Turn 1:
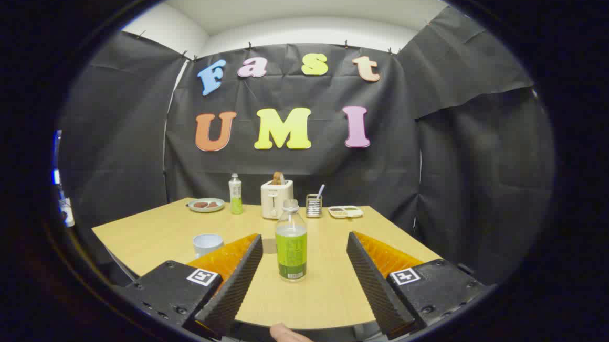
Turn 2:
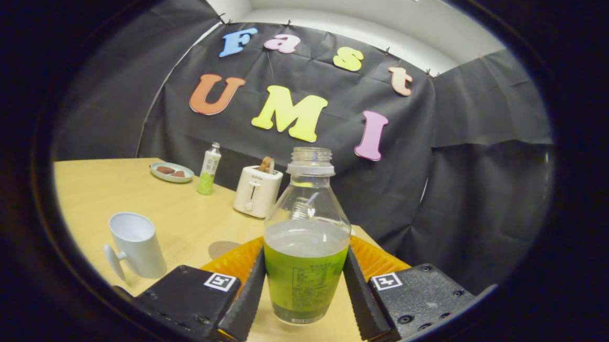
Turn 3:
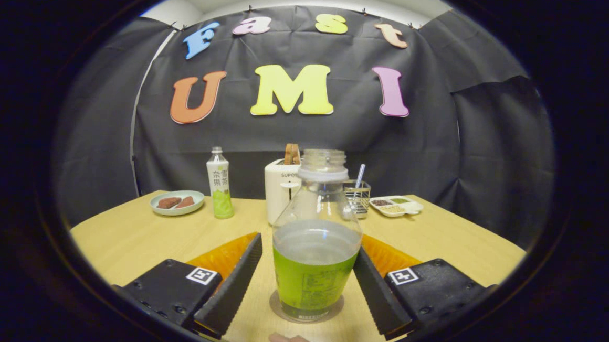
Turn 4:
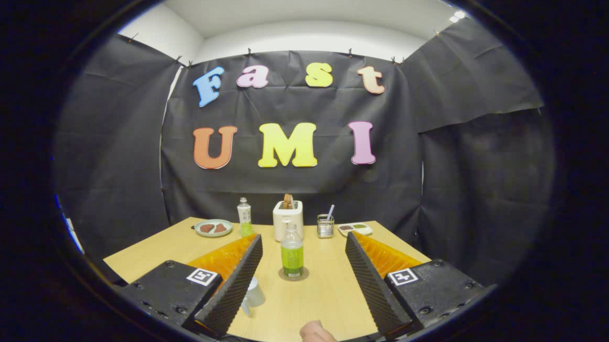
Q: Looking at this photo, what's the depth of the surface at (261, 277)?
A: 400 mm
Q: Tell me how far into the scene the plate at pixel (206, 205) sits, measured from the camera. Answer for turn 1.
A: 762 mm
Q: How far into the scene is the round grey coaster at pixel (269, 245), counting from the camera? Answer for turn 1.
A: 451 mm
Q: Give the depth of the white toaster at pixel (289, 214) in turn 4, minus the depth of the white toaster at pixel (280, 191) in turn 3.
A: 308 mm
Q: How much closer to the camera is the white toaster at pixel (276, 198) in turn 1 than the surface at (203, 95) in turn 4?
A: 253 mm
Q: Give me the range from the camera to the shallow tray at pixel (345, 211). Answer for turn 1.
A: 750 mm
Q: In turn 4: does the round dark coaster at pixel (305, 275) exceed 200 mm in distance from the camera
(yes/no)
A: yes
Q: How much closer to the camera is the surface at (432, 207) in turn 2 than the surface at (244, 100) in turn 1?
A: 278 mm
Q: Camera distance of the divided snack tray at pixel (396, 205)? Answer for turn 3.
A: 471 mm
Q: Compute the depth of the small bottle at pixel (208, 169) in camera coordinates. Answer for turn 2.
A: 538 mm
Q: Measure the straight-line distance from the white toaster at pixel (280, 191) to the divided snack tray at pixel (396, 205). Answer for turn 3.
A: 372 mm
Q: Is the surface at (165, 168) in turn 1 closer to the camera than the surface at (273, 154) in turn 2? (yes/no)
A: no
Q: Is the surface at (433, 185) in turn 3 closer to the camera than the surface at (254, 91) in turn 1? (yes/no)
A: yes
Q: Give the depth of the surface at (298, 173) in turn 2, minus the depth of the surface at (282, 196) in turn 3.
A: -247 mm
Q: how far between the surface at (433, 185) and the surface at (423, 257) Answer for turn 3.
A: 616 mm
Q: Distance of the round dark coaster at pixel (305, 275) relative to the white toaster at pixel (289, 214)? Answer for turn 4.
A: 300 mm
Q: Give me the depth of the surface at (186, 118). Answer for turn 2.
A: 733 mm
